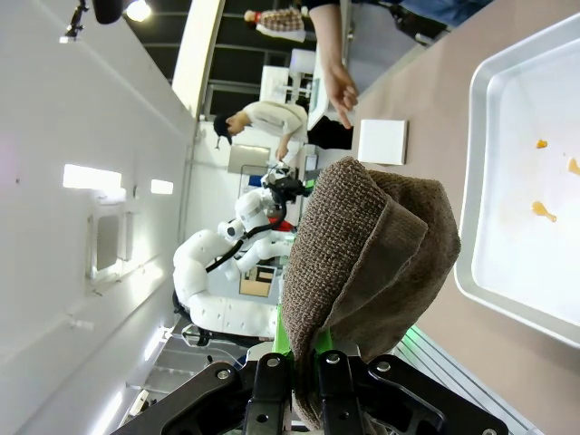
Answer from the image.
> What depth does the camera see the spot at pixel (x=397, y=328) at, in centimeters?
15 cm
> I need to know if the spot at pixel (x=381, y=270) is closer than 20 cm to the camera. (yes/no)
Yes
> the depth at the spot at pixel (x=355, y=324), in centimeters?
13 cm
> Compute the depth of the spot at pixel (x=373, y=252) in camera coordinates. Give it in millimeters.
108 mm
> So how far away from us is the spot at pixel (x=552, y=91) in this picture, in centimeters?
28 cm
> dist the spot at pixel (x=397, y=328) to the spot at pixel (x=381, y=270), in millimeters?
53 mm
